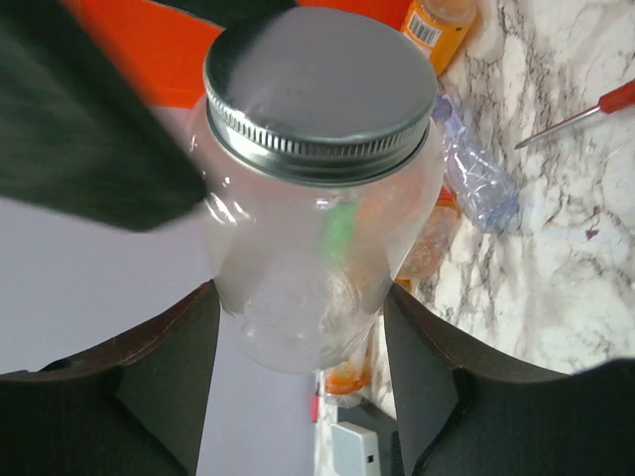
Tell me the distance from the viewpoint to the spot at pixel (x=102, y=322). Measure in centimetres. 63.8 centimetres.
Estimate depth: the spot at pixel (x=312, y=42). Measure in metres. 0.087 metres.
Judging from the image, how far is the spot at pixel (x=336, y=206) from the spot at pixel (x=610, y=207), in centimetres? 27.1 centimetres.
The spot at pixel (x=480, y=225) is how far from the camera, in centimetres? 35.1 centimetres.
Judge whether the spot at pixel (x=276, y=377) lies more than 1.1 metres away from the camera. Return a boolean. False
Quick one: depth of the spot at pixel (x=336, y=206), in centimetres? 8.4 centimetres.
